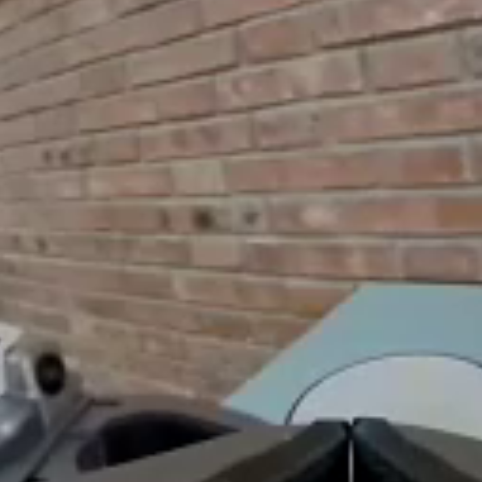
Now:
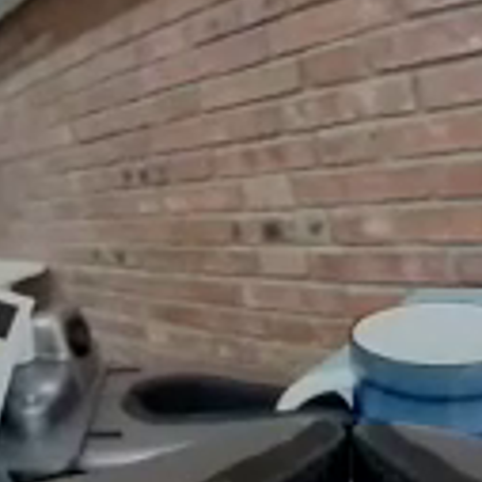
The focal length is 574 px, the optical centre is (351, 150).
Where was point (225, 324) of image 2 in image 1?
[154, 317]
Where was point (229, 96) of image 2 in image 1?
[159, 71]
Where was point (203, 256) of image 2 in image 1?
[129, 244]
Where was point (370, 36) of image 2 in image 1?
[314, 7]
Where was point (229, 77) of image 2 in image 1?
[159, 50]
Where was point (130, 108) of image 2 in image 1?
[53, 83]
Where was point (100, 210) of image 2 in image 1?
[20, 193]
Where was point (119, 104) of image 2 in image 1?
[41, 78]
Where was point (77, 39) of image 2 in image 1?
out of view
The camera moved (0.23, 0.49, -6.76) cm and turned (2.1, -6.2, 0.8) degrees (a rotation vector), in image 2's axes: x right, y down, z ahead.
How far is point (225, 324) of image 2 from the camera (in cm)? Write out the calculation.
In image 1: (154, 317)
Lens distortion: too large to triangulate
Depth ≈ 105.0 cm
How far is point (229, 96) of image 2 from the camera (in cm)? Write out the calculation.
In image 1: (159, 71)
Lens distortion: too large to triangulate
Depth ≈ 93.4 cm
